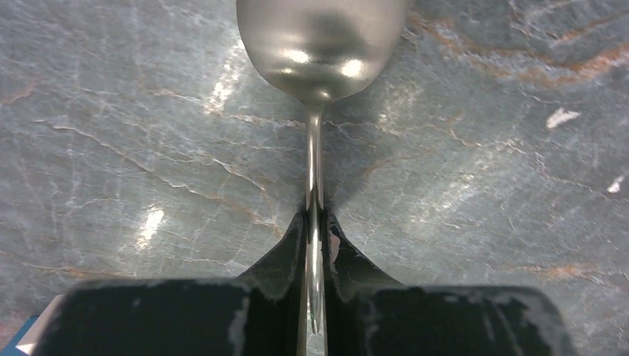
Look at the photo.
[request] ok so the spot at (552, 190) and the spot at (420, 16), which one is further away from the camera in this shot
[reply] the spot at (552, 190)
[request] The spot at (285, 139) to the spot at (552, 180), how far, in centimeters?
[reply] about 11.4 centimeters
[request] What is the direct line distance between the spot at (420, 16) and the spot at (434, 69), in centimeters?
[reply] about 1.8 centimeters
[request] depth of the spot at (259, 110)
In centimeters, please.
[reply] about 12.1 centimeters
[request] distance camera the spot at (509, 73)
In centimeters, please.
[reply] about 11.0 centimeters
[request] Which of the two, the spot at (552, 180) or the spot at (434, 69), is further from the camera?
[reply] the spot at (552, 180)
[request] What's the z-distance of the spot at (285, 139) from the camera, in centimeters?
[reply] about 12.8 centimeters
[request] Not the pixel distance, the real one: how far is the spot at (509, 73) from the spot at (259, 110), in centimeters?
[reply] about 9.0 centimeters
